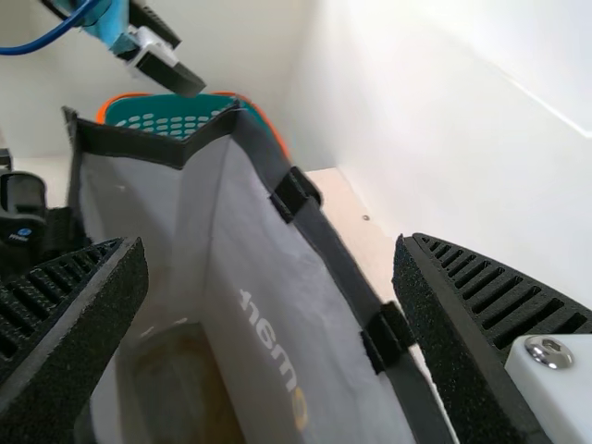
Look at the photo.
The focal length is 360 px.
please estimate depth for the point at (182, 333)
Use centimetres.
55.2 centimetres.
I'd like to know which is nearer the camera: the point at (351, 317) or the point at (119, 27).
The point at (351, 317).
Looking at this photo, is the point at (467, 156) or the point at (413, 166) farther from where the picture was taken?
The point at (413, 166).
How much distance lies between the point at (119, 27) and the point at (265, 75), point to point in centimetres?
66.2 centimetres.
distance from the point at (351, 317) to the point at (117, 265) in centimetres?
16.3 centimetres.
What is the depth value of the point at (265, 75) in centimetres?
95.9 centimetres.
Can you tell how far the point at (117, 265) is from the camera in centimetres?
9.5 centimetres.
I need the actual distance from the point at (413, 166) to the point at (182, 333), not the on-screen one. Use centimetres.
51.5 centimetres.
